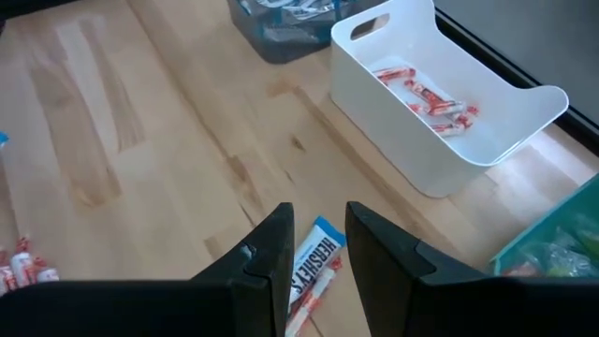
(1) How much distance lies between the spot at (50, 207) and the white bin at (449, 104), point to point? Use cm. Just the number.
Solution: 40.7
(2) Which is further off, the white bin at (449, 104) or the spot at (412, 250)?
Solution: white bin at (449, 104)
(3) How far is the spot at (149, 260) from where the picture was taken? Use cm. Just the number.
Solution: 25.7
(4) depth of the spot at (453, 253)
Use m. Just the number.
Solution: 0.274
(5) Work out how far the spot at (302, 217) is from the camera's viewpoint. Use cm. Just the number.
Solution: 28.4
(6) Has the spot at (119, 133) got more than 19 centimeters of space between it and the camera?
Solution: yes
